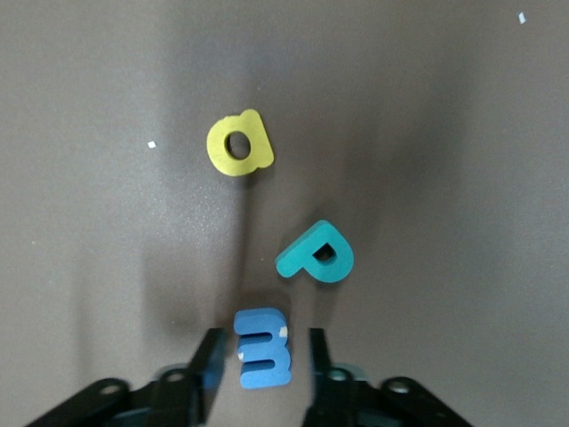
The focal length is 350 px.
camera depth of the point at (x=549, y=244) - 16.5 centimeters
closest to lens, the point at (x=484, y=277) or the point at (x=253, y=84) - the point at (x=253, y=84)
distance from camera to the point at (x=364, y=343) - 16.7 centimeters
